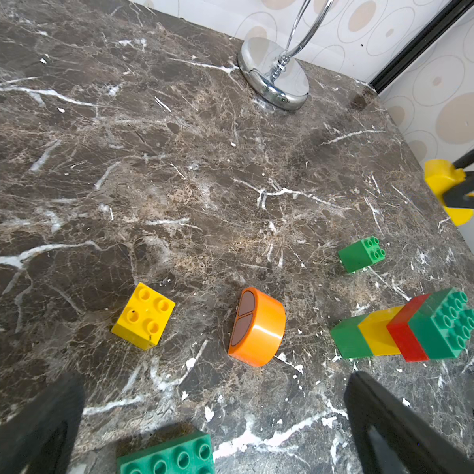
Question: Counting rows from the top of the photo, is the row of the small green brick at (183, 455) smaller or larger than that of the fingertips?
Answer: The row number is larger for the small green brick at (183, 455).

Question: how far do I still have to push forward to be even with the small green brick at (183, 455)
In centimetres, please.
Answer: 3.7 cm or so.

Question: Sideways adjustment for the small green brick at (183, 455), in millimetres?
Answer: Approximately 20 mm to the left.

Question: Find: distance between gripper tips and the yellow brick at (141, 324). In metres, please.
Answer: Distance is 0.102 m.

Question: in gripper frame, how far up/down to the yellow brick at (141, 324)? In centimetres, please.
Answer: You'd move 4.6 cm down.

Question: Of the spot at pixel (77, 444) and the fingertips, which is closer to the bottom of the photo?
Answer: The spot at pixel (77, 444) is closer to the bottom edge than the fingertips.

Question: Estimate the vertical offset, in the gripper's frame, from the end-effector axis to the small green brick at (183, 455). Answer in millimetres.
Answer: It's 119 mm down in the gripper's frame.

